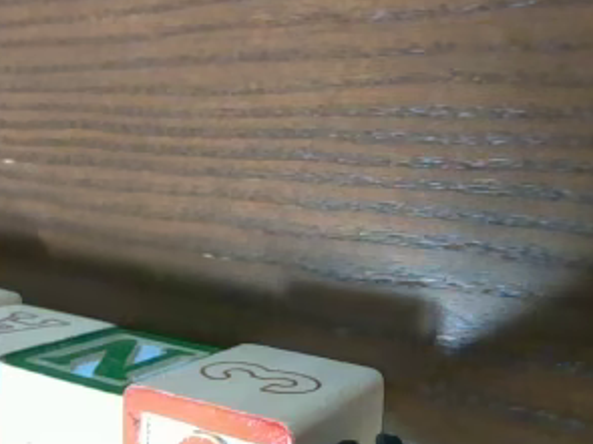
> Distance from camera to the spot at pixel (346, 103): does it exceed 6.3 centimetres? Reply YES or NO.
YES
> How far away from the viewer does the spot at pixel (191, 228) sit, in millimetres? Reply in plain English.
Looking through the camera, the spot at pixel (191, 228) is about 127 millimetres away.
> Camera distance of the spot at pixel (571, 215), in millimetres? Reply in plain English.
Looking through the camera, the spot at pixel (571, 215) is about 92 millimetres away.
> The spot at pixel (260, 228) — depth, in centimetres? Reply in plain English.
Measured from the camera, the spot at pixel (260, 228) is 11.9 centimetres away.
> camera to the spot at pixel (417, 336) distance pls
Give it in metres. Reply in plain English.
The distance between the lens and the spot at pixel (417, 336) is 0.105 metres.
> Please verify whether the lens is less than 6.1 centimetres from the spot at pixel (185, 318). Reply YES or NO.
NO
